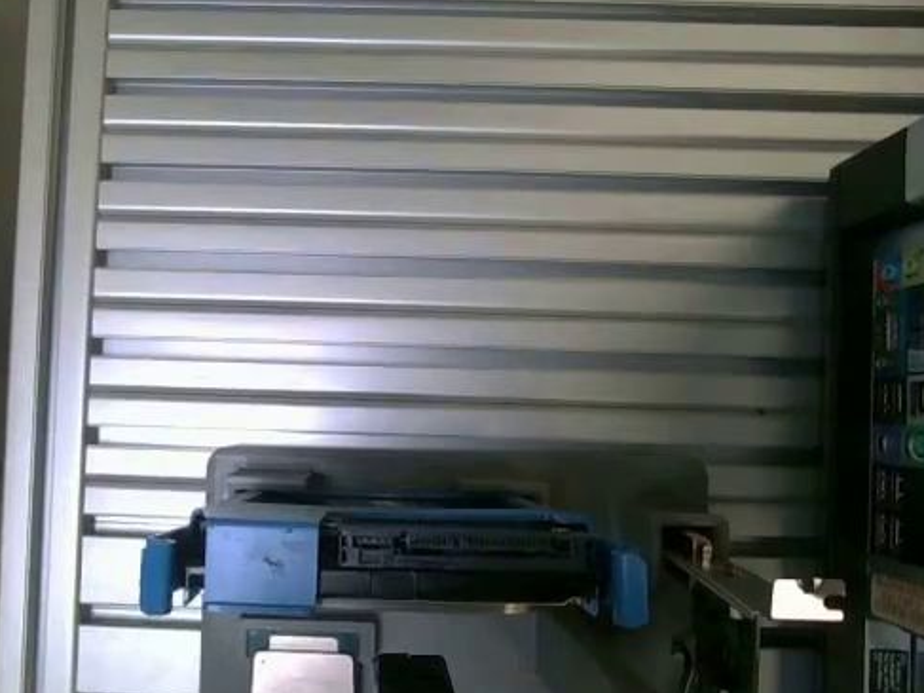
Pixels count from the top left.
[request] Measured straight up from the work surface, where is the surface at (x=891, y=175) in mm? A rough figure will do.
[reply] 47
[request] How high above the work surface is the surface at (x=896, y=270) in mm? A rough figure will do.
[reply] 33
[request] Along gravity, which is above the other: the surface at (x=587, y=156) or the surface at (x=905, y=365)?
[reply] surface at (x=905, y=365)
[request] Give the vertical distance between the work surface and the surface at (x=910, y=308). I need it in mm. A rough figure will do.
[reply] 41
